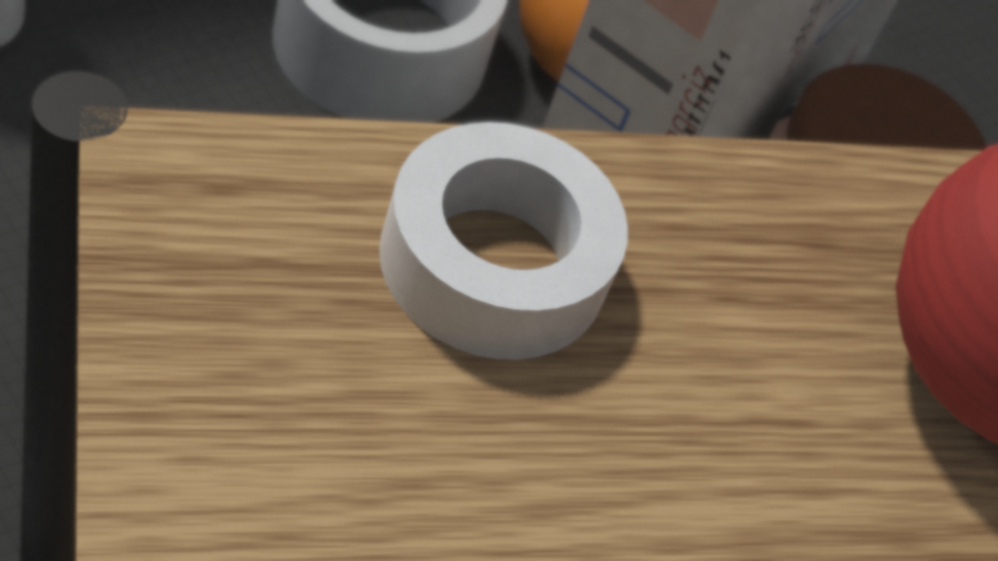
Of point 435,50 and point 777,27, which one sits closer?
point 777,27

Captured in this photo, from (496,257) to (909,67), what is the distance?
1.689 ft

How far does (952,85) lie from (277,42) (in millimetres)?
333

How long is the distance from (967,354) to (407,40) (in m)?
0.407

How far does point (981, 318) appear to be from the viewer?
374 mm

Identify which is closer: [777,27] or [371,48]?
[777,27]

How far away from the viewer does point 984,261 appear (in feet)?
1.226

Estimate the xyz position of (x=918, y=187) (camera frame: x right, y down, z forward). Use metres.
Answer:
(0.108, -0.024, 0.459)

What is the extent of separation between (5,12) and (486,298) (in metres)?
0.423

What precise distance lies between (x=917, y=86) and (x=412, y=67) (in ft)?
0.693

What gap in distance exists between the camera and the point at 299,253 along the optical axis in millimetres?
402

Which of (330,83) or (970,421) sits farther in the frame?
(330,83)

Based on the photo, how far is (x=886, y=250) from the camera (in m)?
0.443

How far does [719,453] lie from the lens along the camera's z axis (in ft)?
1.295

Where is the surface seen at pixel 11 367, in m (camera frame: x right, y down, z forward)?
(-0.181, 0.032, 0.663)

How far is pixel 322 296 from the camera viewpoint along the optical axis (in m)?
0.396

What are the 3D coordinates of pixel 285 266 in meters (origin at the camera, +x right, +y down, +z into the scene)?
(-0.048, -0.003, 0.399)

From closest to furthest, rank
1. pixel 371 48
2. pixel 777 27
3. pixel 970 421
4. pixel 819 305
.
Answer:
pixel 970 421
pixel 819 305
pixel 777 27
pixel 371 48

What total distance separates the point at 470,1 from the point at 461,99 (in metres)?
0.047

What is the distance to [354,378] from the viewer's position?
1.263 ft

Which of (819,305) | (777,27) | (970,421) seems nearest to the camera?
(970,421)

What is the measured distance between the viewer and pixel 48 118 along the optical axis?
40.9cm

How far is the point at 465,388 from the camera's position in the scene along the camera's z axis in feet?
1.279
